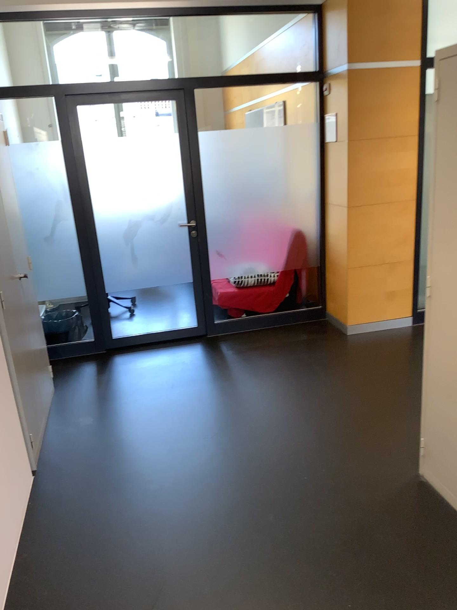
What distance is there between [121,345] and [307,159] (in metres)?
2.26

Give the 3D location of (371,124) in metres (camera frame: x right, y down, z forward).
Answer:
(1.11, -1.34, 3.90)

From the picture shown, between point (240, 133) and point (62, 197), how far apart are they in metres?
1.54

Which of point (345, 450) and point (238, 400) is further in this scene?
point (238, 400)

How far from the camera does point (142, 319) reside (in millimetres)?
4523

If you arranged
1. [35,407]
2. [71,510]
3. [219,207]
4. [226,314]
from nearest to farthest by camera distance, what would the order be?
[71,510]
[35,407]
[219,207]
[226,314]

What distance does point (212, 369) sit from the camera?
3.84 meters

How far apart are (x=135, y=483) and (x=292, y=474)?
0.79 metres

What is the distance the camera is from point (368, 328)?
14.3ft

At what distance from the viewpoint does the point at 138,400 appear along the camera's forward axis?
11.3ft

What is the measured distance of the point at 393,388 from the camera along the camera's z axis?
3369mm

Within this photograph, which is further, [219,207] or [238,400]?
[219,207]

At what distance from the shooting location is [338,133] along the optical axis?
12.6ft

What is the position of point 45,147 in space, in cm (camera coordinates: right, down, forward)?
(-140, -116, 389)

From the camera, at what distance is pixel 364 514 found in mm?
2230

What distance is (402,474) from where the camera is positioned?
248cm

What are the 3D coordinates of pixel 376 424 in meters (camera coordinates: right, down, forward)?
(0.86, 0.73, 2.94)

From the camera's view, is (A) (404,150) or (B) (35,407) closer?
(B) (35,407)

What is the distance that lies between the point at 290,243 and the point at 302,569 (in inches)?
118

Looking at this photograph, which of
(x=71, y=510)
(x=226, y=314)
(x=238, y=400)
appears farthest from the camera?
(x=226, y=314)

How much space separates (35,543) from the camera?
86.5 inches

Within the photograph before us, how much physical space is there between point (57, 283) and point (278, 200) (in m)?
2.00

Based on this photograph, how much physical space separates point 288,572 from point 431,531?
637 mm
